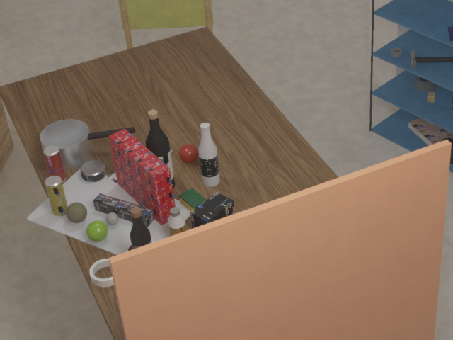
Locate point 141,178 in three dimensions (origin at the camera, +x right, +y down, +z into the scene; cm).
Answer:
(-26.8, 2.8, 302.5)

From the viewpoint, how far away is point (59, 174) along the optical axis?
10.590 ft

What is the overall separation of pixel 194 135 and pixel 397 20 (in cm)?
129.6

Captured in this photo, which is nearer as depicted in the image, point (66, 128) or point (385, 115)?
point (66, 128)

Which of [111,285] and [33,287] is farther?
[33,287]

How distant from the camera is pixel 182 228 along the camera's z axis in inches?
115.65

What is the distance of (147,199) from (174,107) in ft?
1.991

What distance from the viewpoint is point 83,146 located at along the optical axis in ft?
10.820

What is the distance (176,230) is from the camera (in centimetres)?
293.2

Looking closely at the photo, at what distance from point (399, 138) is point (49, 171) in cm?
200.6

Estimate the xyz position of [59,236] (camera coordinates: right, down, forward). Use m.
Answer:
(-0.740, 0.297, 4.274)

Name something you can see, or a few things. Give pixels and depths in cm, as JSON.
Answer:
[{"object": "ball", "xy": [76, 212], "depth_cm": 305.1}]

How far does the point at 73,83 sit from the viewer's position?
3.741m

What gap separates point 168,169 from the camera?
9.689 ft

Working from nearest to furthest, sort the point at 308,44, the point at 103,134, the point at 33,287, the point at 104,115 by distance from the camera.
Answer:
the point at 103,134, the point at 104,115, the point at 33,287, the point at 308,44

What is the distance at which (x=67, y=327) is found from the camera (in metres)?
3.849

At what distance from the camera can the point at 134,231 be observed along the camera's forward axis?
2798 mm

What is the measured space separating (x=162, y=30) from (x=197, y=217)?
9.268 ft
